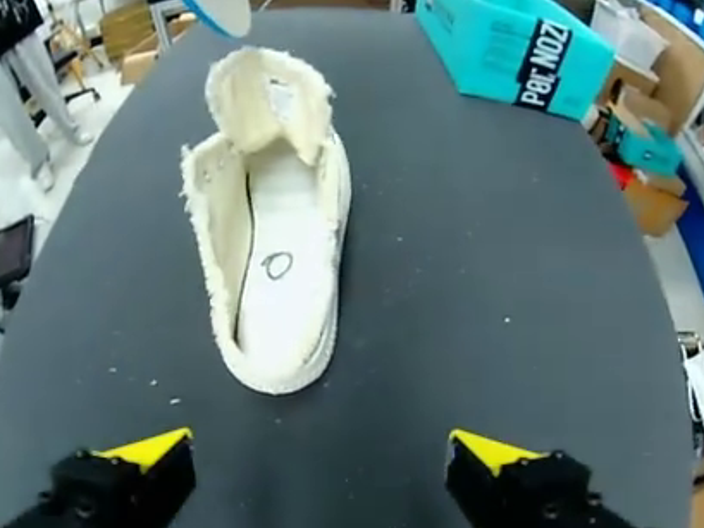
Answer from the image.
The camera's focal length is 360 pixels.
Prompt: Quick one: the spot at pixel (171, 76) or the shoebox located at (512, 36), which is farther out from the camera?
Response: the spot at pixel (171, 76)

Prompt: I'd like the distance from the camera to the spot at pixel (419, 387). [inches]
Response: 9.2 inches

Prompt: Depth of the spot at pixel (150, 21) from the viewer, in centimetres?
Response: 196.5 centimetres

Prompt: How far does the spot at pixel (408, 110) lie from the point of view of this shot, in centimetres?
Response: 41.0 centimetres

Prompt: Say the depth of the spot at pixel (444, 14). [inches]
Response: 17.8 inches

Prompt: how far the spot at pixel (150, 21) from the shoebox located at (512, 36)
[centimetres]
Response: 281.4 centimetres

